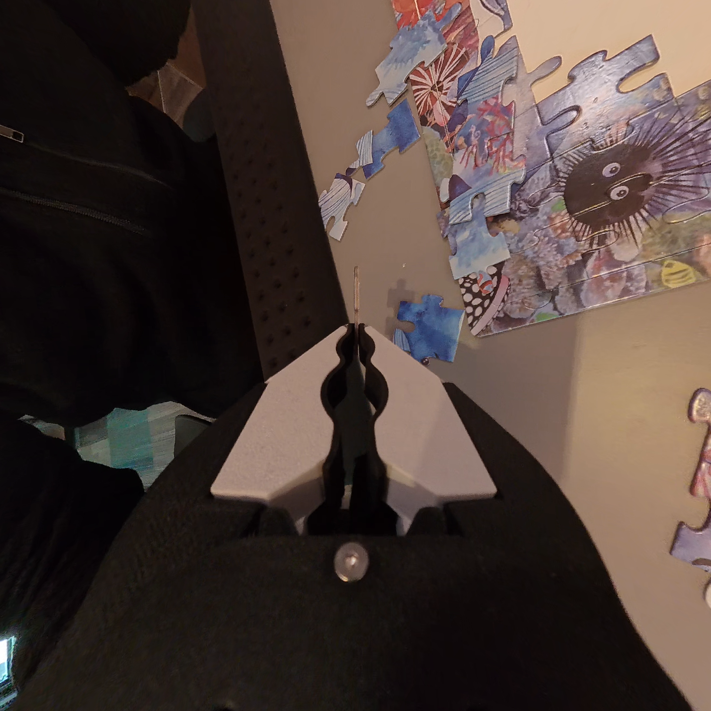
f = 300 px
Input: Distance of the point at <26, 527> from the lens?
Output: Roughly 182 millimeters from the viewpoint.
Input: how far away is the point at <63, 364> from the camera in this shot
Output: It's about 234 millimeters away.
Input: Which object, the point at <539, 219> or the point at <449, 598>, has more distance to the camera?
Output: The point at <539, 219>.
Input: Let me know the depth of the point at <558, 102>.
Output: 161 millimeters.
Input: Please report the distance between the lens and the point at <380, 411>.
Output: 102 millimeters.
Input: what depth is the point at <55, 64> at
Output: Approximately 230 millimeters.
